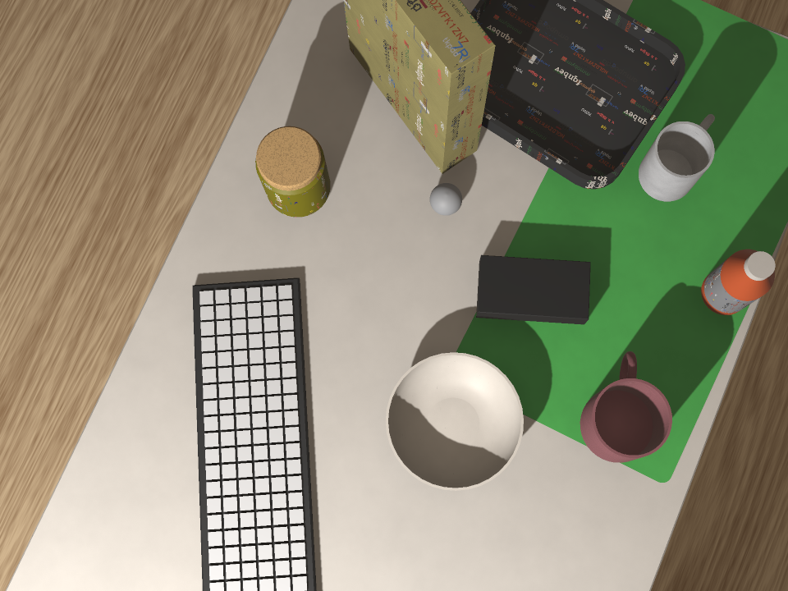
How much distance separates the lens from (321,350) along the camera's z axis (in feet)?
4.46

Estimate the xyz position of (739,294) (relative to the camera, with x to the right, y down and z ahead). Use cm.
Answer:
(38.7, -0.1, 125.8)

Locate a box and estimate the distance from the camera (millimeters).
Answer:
(427,69), 1158 millimeters

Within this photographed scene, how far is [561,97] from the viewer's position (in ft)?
4.64

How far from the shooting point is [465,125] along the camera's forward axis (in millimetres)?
1273

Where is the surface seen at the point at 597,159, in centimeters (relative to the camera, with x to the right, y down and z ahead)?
(25.2, -16.9, 139.8)

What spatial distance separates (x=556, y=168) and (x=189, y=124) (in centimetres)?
106.5

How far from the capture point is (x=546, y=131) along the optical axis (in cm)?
140.6

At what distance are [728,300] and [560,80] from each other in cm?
35.0

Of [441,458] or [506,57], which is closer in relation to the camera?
[441,458]

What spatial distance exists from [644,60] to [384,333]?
18.87 inches

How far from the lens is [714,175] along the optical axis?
54.90 inches

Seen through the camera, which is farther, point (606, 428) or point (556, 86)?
point (556, 86)

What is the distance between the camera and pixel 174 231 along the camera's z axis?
2.20 metres

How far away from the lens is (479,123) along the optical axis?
1305 millimetres

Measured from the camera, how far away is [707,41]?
1.43m

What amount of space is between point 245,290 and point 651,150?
511mm

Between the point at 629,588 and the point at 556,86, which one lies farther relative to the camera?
the point at 556,86
